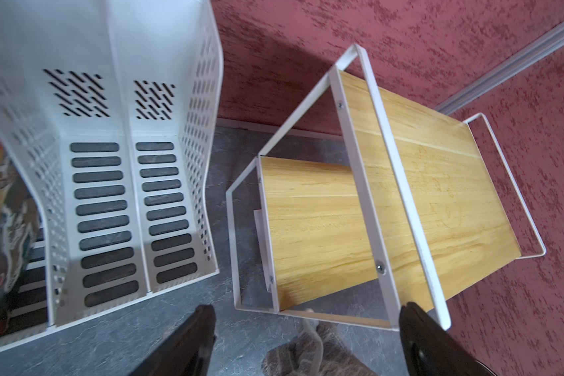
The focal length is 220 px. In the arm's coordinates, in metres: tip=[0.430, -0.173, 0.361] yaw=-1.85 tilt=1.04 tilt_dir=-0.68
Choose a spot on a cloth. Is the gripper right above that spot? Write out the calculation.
Cloth: pixel (287, 362)
Where the gripper would land: (190, 307)
Gap right in the image ≈ 0.076 m
Gap up in the image ≈ -0.047 m
Image right, in the arm's axes = (cos(yaw), sin(yaw)) = (cos(-1.85), sin(-1.85)) = (-0.276, -0.961)
Image up, in the arm's axes = (-sin(yaw), cos(yaw)) = (0.961, -0.276)
Move = gap right × image right + gap up × image up = 0.076 × (-0.276, -0.961) + (-0.047) × (0.961, -0.276) = (-0.066, -0.060) m
Target = tip + move = (0.430, -0.173) + (-0.066, -0.060) = (0.364, -0.233) m
Length of the move = √((-0.066)² + (-0.060)²) = 0.089 m
Lined up (within 0.02 m)? 0.089 ≥ 0.02, so no
